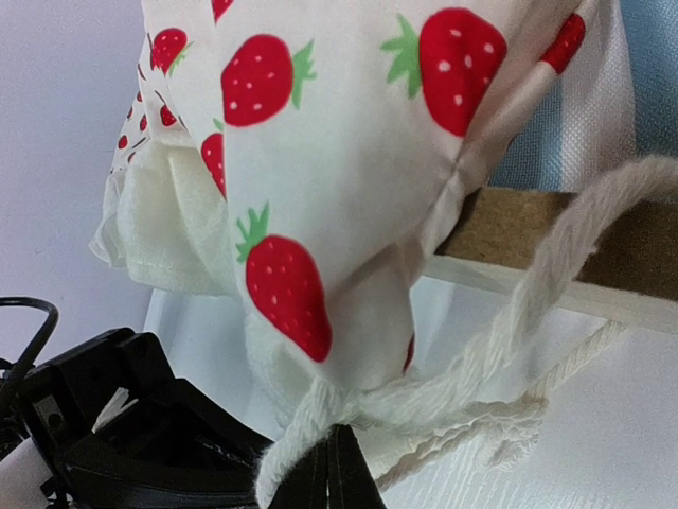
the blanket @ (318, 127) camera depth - 44mm
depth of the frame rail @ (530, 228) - 47mm
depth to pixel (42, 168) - 477mm
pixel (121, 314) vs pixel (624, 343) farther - pixel (121, 314)
